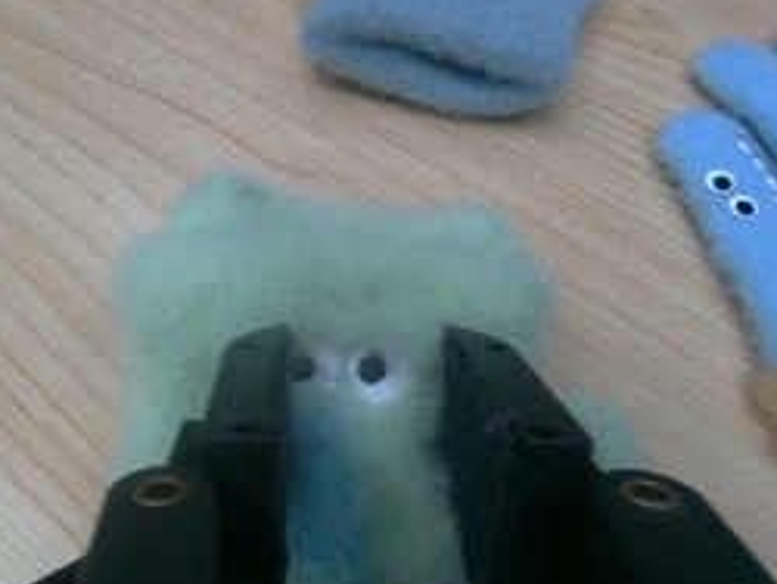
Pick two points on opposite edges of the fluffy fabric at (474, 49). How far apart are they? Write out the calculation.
Real size: about 5.5 cm
Edge pixels: (306, 49), (573, 49)
Size in the image = 573 - 306 = 267 px
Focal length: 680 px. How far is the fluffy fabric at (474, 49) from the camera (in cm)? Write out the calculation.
Distance = focal length * real size / size in the image = 680 * 5.5 / 267 = 14.0 cm
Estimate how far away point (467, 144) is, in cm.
14.7
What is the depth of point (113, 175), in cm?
14.6
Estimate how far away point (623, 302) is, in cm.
12.8
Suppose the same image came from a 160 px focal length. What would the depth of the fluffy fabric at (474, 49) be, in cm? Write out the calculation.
Distance = focal length * real size / size in the image = 160 * 5.5 / 267 = 3.3 cm
